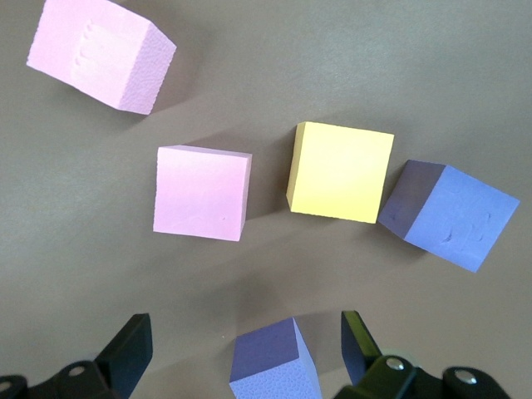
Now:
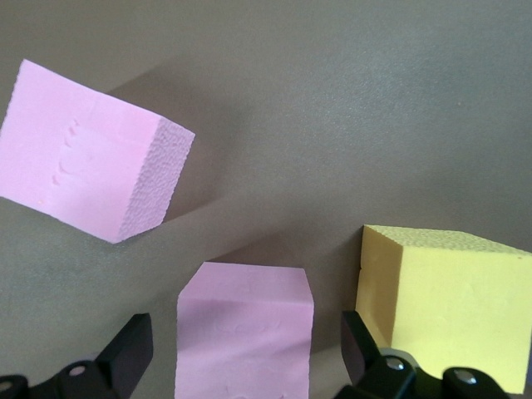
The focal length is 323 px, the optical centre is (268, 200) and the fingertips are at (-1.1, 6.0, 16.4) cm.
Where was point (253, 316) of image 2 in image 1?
[208, 164]
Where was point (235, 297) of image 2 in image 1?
[197, 153]
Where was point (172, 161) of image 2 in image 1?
[158, 63]
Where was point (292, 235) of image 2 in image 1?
[244, 129]
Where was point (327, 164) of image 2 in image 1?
[274, 76]
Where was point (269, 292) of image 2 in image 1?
[221, 154]
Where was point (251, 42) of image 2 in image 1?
out of view
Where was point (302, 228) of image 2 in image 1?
[252, 123]
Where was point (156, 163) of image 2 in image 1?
[146, 58]
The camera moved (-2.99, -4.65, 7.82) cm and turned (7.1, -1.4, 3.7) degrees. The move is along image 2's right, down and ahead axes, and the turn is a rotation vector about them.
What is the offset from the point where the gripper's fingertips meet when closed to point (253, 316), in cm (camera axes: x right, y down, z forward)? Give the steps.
Match in image 1: (208, 164)
Lens distortion: small
Corrected for the turn = (208, 164) rotated by (-7.1, 1.4, -3.7) degrees = (216, 208)
Disparity in y = 208 - 316 = -108 px
Pixels from centre = 208 - 200 = 8 px
Depth = (focal length * move down - pixels from centre * move ahead) / disparity = (323 * (-4.65) - 8 * 7.82) / (-108) = (-1501.95 - 62.56) / (-108) = -1564.51 / (-108) = 14.5 cm
Right of the camera = (x - centre x) * depth / focal length = (253 - 268) * 14.5 / 323 = -0.7 cm
Down from the camera = (y - centre y) * depth / focal length = (316 - 200) * 14.5 / 323 = 5.2 cm
Offset = (right, down, depth) - fingertips = (-0.7, 5.2, 14.5) - (-1.1, 6.0, 16.4) = (0.4, -0.8, -1.9) cm
If I closed now, would that point be between the fingertips? maybe
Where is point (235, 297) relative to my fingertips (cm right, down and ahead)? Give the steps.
Match in image 1: (197, 153)
Lens distortion: small
Corrected for the turn = (197, 153) rotated by (-7.1, 1.4, -3.7) degrees = (204, 198)
Disparity in y = 198 - 297 = -99 px
Pixels from centre = 198 - 200 = -2 px
Depth = (focal length * move down - pixels from centre * move ahead) / disparity = (323 * (-4.65) - (-2) * 7.82) / (-99) = (-1501.95 - (-15.64)) / (-99) = -1486.31 / (-99) = 15.0 cm
Right of the camera = (x - centre x) * depth / focal length = (235 - 268) * 15.0 / 323 = -1.5 cm
Down from the camera = (y - centre y) * depth / focal length = (297 - 200) * 15.0 / 323 = 4.5 cm
Offset = (right, down, depth) - fingertips = (-1.5, 4.5, 15.0) - (-1.1, 6.0, 16.4) = (-0.4, -1.5, -1.4) cm
If I closed now, would that point be between the fingertips? maybe
